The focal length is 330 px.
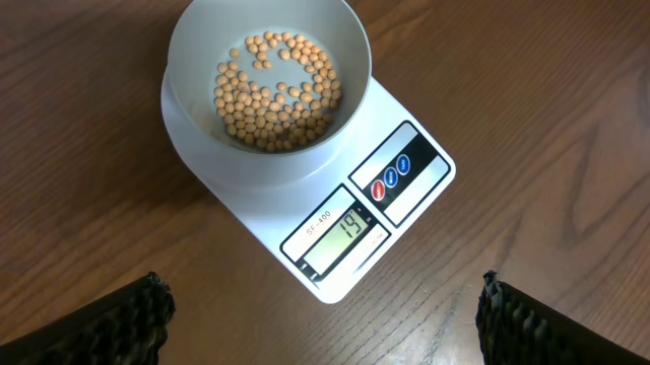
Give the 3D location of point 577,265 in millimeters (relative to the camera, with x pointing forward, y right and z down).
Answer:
(275, 210, 69)

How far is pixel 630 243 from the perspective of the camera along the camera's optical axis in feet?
0.92

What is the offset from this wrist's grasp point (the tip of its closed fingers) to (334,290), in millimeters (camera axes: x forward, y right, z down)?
(147, 6, 45)

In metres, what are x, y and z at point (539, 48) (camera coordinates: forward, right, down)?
(0.305, 0.199, -0.126)

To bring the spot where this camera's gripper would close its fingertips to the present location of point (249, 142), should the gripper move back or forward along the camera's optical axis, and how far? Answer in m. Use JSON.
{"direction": "forward", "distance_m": 0.126}

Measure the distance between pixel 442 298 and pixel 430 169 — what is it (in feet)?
0.34

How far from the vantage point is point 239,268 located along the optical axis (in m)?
0.26

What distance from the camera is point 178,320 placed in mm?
246

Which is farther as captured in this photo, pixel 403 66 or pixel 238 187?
pixel 403 66

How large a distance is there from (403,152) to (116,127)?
23.2 centimetres

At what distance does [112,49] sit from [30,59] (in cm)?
6.4

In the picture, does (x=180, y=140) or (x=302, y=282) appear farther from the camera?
(x=302, y=282)

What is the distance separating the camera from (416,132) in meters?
0.26

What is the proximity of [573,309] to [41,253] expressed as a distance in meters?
0.42

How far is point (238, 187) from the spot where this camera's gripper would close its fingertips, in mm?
132

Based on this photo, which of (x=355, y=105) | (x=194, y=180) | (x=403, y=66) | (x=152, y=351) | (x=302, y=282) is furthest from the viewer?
(x=403, y=66)

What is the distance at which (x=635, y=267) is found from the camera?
27.8cm

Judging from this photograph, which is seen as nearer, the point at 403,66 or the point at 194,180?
the point at 194,180

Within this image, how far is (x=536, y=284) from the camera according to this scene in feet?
0.88

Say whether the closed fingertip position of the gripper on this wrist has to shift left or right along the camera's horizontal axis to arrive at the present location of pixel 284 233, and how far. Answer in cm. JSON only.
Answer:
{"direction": "left", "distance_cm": 3.0}

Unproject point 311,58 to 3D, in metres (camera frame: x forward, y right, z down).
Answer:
(0.238, -0.012, -0.090)

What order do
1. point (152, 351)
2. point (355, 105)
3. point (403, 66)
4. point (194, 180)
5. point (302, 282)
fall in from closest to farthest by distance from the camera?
point (152, 351) < point (355, 105) < point (302, 282) < point (194, 180) < point (403, 66)

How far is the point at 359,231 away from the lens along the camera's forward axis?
25.0 centimetres

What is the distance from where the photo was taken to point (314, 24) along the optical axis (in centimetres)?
23.3

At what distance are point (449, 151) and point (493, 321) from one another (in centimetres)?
20.8

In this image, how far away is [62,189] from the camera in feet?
0.84

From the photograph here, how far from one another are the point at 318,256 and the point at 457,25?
0.798 ft
